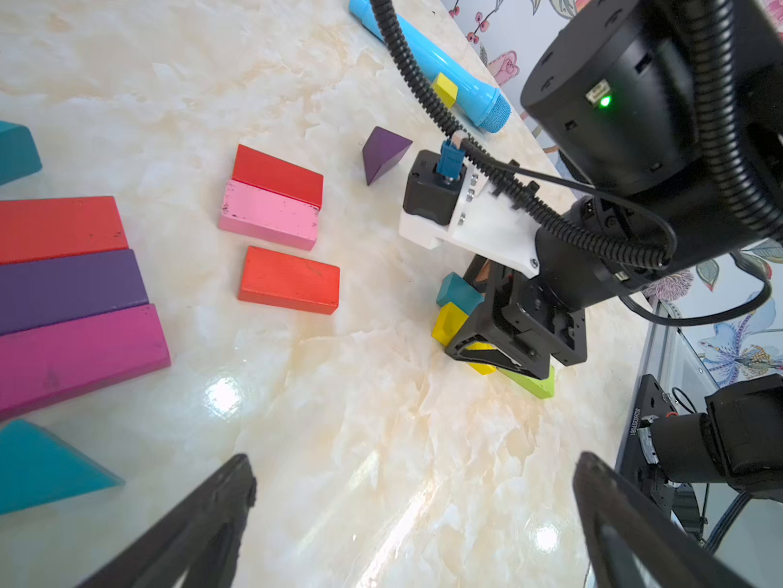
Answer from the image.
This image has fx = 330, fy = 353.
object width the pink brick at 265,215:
3.1 centimeters
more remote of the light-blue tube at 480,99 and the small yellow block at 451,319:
The light-blue tube
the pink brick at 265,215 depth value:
21.9 centimeters
